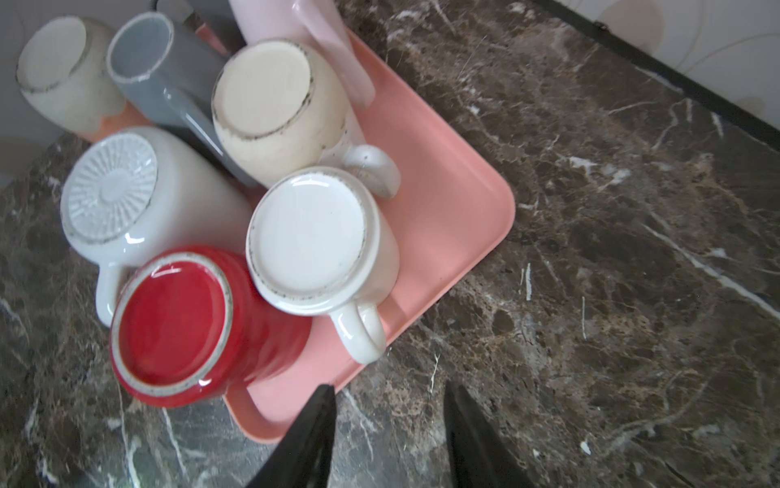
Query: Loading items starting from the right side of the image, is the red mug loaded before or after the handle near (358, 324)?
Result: after
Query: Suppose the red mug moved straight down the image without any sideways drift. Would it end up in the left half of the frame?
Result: yes
